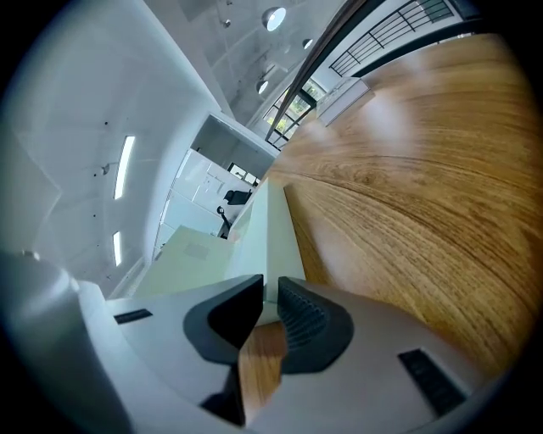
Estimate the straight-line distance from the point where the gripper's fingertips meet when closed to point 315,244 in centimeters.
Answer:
8.4

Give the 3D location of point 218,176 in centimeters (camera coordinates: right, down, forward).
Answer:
(-125.2, -90.2, 284.1)

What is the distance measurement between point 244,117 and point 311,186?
593.7 centimetres

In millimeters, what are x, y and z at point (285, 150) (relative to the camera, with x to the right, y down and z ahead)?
(80, -360, 667)

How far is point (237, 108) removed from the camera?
4.257 m

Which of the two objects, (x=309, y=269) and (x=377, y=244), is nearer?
(x=377, y=244)

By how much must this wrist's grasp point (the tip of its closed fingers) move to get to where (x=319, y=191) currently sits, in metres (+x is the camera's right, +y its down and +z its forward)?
(0.089, -0.092, 0.101)

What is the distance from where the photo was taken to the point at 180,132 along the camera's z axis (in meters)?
2.243

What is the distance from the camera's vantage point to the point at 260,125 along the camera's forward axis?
5.010 m

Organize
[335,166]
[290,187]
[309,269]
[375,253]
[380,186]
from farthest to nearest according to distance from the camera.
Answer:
[290,187]
[335,166]
[309,269]
[380,186]
[375,253]

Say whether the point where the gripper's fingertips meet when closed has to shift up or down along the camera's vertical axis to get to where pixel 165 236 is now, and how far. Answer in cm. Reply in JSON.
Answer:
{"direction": "down", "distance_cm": 61.9}

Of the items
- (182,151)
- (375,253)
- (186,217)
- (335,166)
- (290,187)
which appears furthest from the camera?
(186,217)

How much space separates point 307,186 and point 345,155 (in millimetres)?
94

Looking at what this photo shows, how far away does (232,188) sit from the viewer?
118.51 inches

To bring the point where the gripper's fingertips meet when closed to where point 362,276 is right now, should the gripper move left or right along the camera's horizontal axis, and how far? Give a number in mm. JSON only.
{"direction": "right", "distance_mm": 84}

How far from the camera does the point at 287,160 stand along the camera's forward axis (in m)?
0.518

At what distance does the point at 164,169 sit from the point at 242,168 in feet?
11.609

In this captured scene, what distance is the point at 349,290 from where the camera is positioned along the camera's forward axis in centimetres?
9.2

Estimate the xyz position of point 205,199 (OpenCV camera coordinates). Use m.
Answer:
(-1.644, -0.379, 2.993)

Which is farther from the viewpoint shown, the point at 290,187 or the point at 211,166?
the point at 211,166

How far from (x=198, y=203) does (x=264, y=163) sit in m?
3.735

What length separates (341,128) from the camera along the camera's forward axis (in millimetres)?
240

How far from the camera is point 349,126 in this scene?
0.693 feet

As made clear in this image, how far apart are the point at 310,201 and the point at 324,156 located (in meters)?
0.117

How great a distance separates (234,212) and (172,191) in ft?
5.627

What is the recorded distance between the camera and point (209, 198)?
3.003 meters
